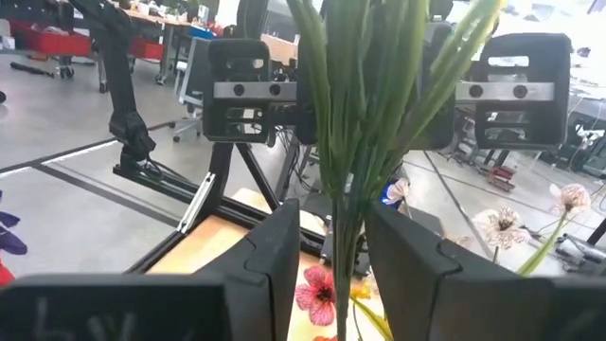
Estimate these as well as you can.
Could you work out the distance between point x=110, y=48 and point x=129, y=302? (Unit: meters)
0.740 meters

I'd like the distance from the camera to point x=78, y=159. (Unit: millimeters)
2257 millimeters

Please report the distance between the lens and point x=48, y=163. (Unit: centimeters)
209.4 centimeters

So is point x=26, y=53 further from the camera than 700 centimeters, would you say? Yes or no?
No

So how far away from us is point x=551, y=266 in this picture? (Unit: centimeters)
315.9 centimeters

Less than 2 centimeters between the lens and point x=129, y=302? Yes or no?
No

